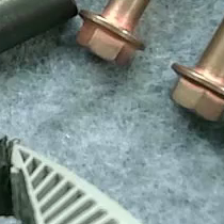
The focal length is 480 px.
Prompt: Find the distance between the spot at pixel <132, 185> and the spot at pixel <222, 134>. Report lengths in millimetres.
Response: roughly 28mm

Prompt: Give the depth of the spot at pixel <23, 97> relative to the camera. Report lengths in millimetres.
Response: roughly 140mm

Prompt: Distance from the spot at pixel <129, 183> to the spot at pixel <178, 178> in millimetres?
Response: roughly 13mm

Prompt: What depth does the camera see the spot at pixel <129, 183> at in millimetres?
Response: roughly 139mm

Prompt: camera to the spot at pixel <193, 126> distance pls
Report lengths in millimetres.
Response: roughly 141mm

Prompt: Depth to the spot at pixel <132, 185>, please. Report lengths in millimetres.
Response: roughly 139mm

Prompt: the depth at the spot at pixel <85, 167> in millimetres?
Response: roughly 139mm

